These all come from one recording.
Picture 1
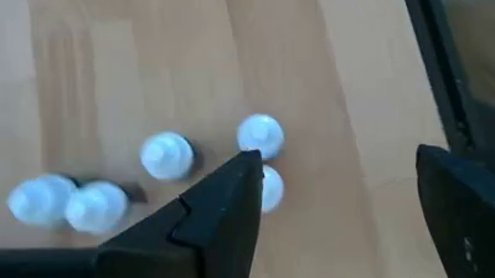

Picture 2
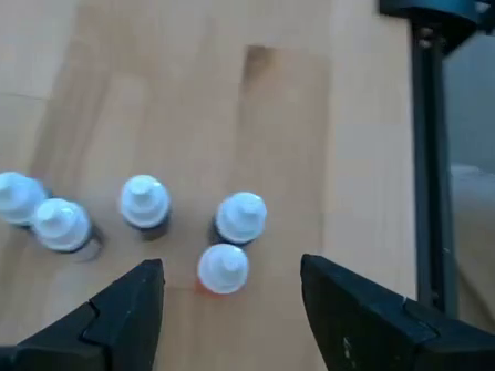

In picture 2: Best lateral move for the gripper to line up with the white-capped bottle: left.
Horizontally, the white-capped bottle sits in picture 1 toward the left.
